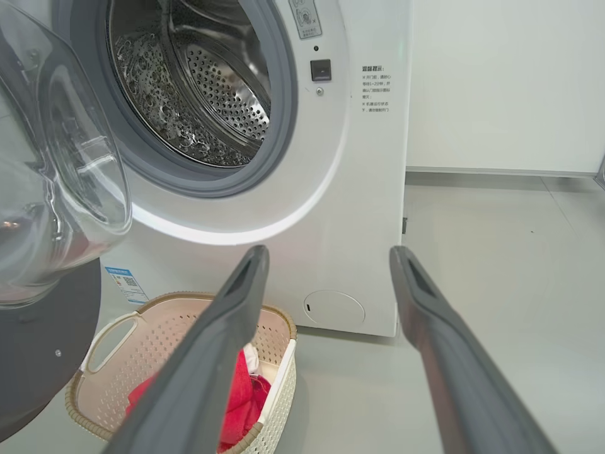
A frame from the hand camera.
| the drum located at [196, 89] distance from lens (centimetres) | 80 |
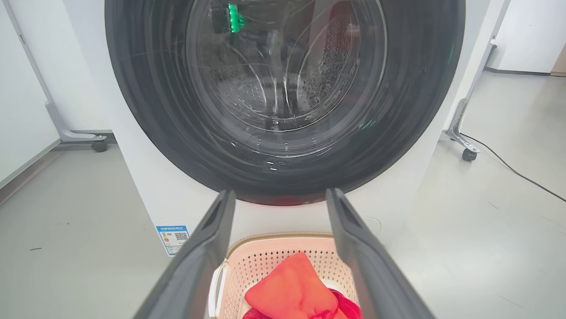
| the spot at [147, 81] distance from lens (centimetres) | 32 |
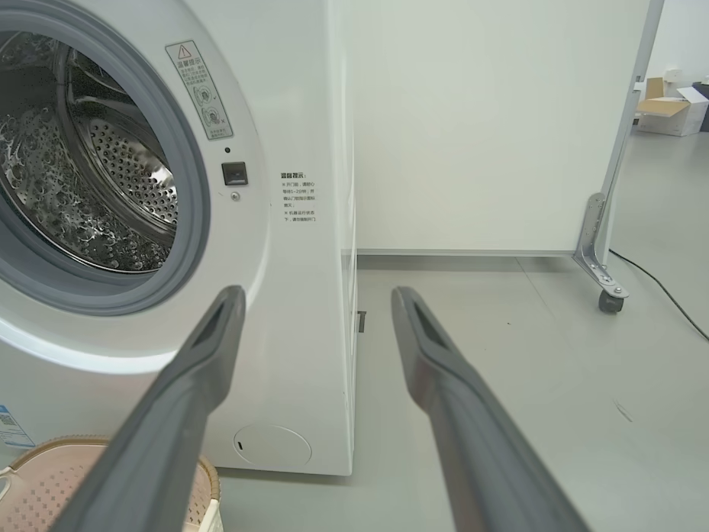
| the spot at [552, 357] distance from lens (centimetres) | 78 |
